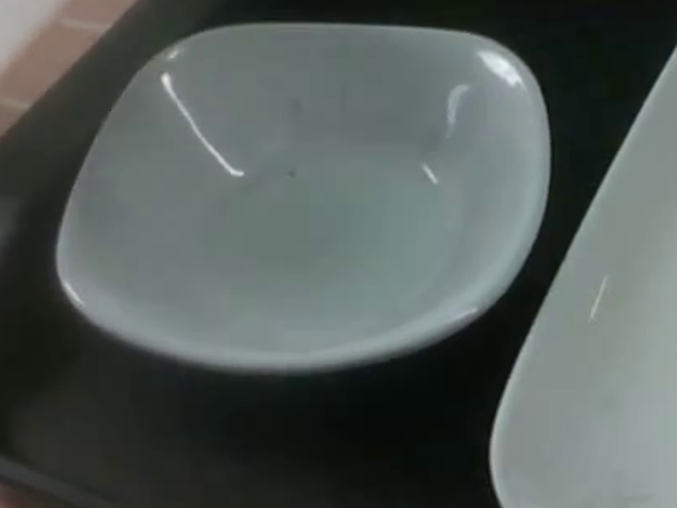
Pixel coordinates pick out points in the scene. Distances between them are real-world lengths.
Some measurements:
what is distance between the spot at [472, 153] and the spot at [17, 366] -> Approximately 5.4 inches.
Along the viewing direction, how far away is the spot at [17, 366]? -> Depth: 16.3 inches.
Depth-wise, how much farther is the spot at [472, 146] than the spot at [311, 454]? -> Something like 2.3 inches.
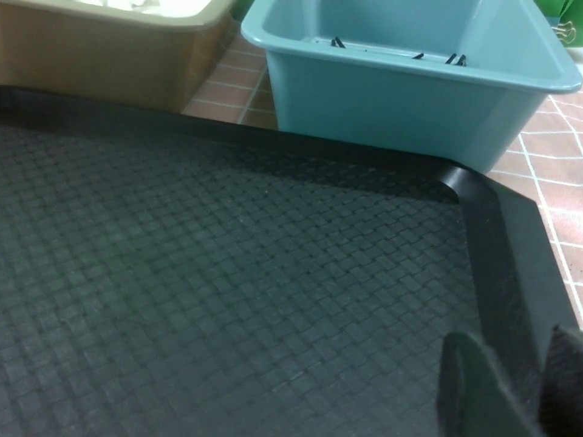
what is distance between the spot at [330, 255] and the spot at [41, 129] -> Approximately 9.2 inches.
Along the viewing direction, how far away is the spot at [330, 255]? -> Depth: 13.0 inches.
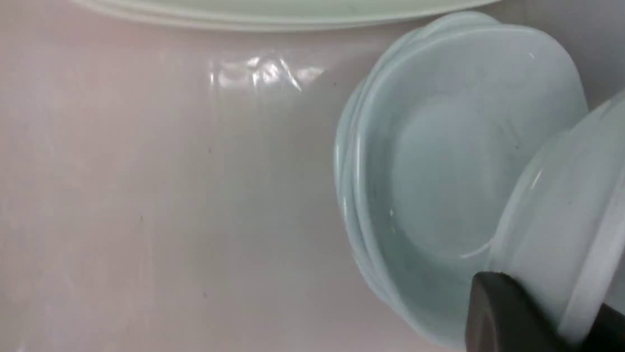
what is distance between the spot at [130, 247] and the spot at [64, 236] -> Approximately 1.0 inches.
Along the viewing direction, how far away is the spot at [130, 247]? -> Depth: 8.3 inches.
